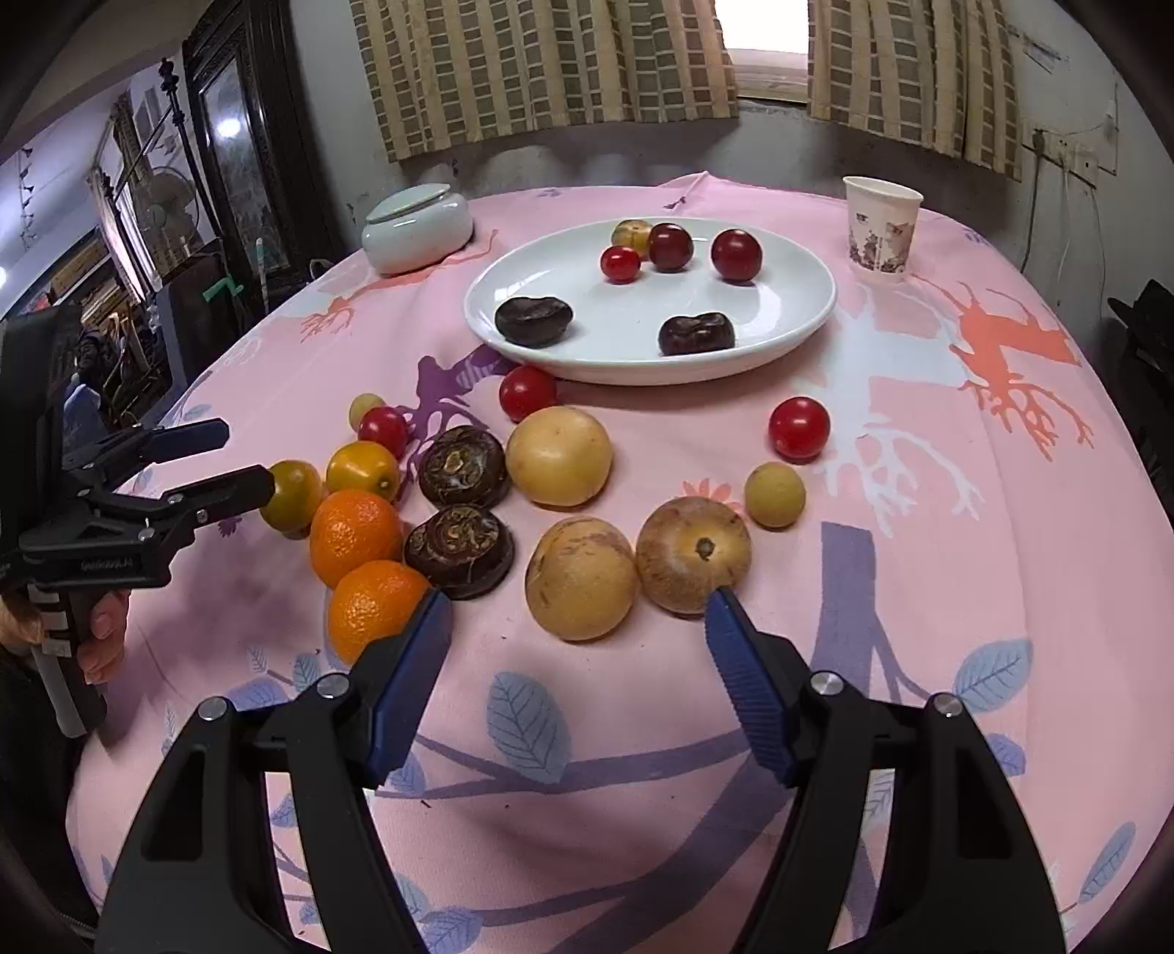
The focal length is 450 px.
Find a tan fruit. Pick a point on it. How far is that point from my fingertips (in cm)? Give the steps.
Where the fingertips would meet: pixel (585, 603), depth ≈ 12.9 cm
Tan fruit: pixel (580, 574), depth ≈ 13.6 cm
Ahead = object depth - fingertip depth = 13.6 - 12.9 = 0.7 cm
Right of the fingertips ≈ -0.1 cm
Down from the fingertips ≈ -0.7 cm
Total distance = √(ahead² + right² + down²) = √(0.7² + (-0.1)² + (-0.7)²) = 1.0 cm
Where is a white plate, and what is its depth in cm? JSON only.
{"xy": [609, 343], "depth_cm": 27.1}
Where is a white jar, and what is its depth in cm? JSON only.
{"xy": [417, 227], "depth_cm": 42.1}
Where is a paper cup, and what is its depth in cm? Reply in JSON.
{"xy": [882, 210], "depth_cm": 24.7}
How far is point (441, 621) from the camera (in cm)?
10.7
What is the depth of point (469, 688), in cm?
14.9
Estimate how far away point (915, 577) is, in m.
0.14
